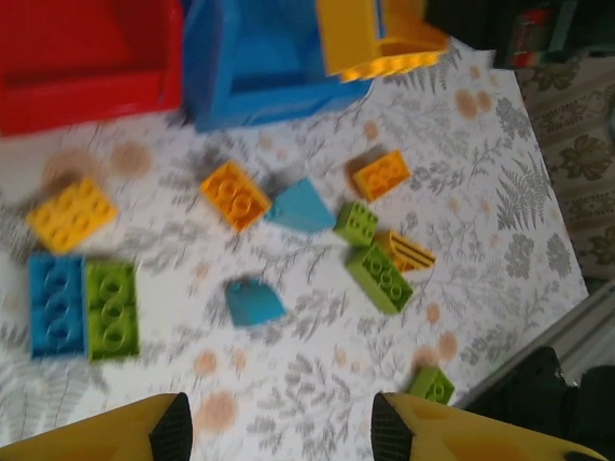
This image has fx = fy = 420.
Q: If someone viewed this photo upside down, would the studded blue brick located at (56, 277) look lower than the orange lego located at (228, 189) to them?
A: no
Q: If a push sent the studded blue brick located at (56, 277) sliding toward the orange lego located at (228, 189), which direction would it head from the camera's viewpoint, right or left?
A: right
Q: If paper is unrolled rightward across the image from beyond both, which of the studded blue brick located at (56, 277) or the orange lego located at (228, 189) vanishes under it second?
A: the orange lego
Q: If the photo were read like a map with north at the top, which of the studded blue brick located at (56, 277) or the orange lego located at (228, 189) would be further north?
A: the orange lego
